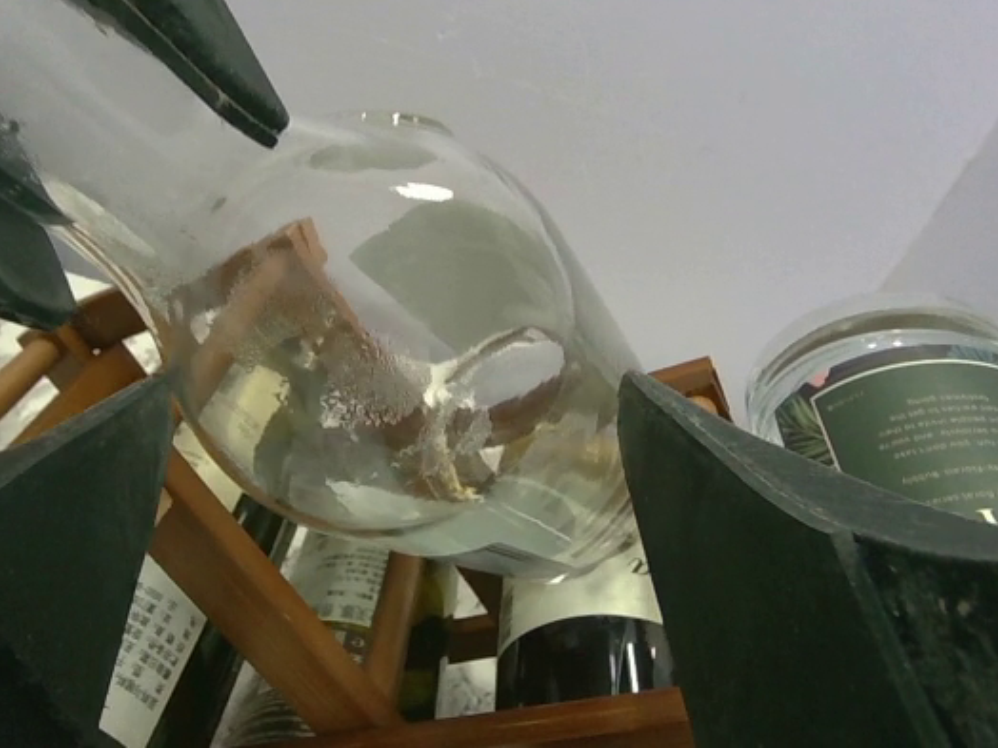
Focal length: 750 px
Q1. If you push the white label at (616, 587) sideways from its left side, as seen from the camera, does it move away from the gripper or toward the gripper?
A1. Away from the gripper.

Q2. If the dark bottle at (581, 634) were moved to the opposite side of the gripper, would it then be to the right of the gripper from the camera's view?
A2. No.

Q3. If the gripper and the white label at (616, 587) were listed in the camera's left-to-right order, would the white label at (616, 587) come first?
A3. No.

